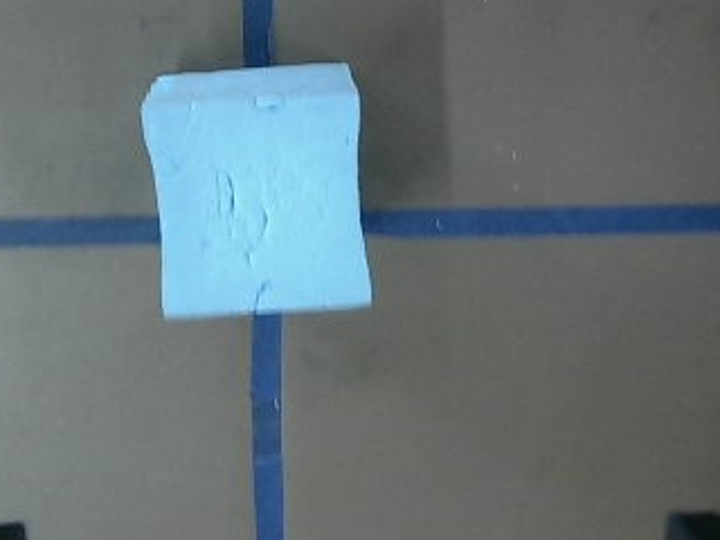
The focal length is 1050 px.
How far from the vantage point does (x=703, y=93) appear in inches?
13.41

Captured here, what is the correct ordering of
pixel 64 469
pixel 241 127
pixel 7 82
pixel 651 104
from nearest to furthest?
pixel 241 127 < pixel 7 82 < pixel 651 104 < pixel 64 469

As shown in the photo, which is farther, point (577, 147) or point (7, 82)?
point (577, 147)

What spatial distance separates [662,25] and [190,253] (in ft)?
0.543

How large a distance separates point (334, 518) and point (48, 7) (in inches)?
7.96

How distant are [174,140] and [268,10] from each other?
7.0 centimetres

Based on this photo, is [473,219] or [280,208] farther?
[473,219]

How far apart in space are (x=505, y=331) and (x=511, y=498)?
0.063 metres

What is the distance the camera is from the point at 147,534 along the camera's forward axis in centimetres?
37.8

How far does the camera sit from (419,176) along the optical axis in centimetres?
34.2

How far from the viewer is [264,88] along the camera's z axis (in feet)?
0.941

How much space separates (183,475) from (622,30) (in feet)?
0.689

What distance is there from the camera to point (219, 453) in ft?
1.214

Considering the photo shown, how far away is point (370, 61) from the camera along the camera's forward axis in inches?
12.91

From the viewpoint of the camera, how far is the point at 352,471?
377mm

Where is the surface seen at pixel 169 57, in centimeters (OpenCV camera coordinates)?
(-6.0, -6.7, 32.2)

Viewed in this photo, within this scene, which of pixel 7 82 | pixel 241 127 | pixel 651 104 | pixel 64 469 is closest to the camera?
pixel 241 127

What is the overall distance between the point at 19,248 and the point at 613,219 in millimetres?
196

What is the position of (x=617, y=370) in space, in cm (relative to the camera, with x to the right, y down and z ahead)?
(8.7, 3.3, 37.1)

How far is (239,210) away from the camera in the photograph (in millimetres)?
281

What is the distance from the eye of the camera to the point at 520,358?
367 millimetres

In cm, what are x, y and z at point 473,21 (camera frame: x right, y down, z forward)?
(3.6, -7.8, 32.6)

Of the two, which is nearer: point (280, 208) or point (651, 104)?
point (280, 208)
